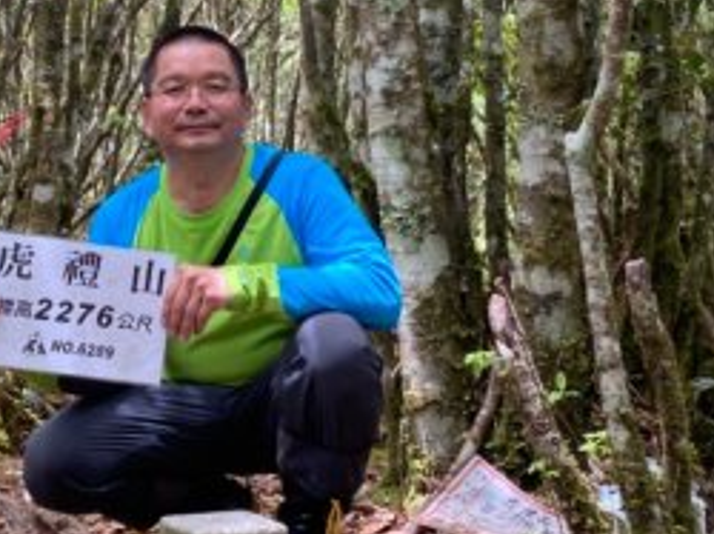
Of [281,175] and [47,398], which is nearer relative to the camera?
[281,175]

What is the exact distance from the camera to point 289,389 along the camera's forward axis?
2824 millimetres

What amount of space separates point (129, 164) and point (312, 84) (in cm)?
423

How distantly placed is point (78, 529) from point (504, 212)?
1.85 m

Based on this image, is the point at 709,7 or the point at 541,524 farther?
the point at 709,7

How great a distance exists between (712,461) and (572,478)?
2218mm

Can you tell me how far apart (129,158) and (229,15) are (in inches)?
52.2

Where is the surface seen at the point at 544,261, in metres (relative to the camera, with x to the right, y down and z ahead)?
(0.53, -0.02, 3.71)

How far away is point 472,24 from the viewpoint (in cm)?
538

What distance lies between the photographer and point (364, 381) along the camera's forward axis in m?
2.80

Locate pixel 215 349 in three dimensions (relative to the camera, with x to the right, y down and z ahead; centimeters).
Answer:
(-34, 20, 299)

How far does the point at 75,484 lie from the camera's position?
302cm

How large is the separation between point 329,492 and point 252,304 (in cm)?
48

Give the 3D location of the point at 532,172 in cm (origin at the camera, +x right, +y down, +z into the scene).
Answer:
(49, -27, 360)

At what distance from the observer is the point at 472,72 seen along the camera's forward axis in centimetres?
452

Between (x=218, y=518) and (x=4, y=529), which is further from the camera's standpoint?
(x=4, y=529)

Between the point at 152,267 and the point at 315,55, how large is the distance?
1456 mm

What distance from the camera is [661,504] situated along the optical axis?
2.59 meters

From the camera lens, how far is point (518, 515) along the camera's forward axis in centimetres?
340

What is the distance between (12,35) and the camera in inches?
246

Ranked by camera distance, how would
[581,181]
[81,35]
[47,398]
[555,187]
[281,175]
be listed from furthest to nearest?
[81,35] > [47,398] > [555,187] > [281,175] > [581,181]

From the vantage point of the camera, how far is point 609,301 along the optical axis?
2.57m

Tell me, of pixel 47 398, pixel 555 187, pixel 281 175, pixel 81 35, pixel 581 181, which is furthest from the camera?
pixel 81 35
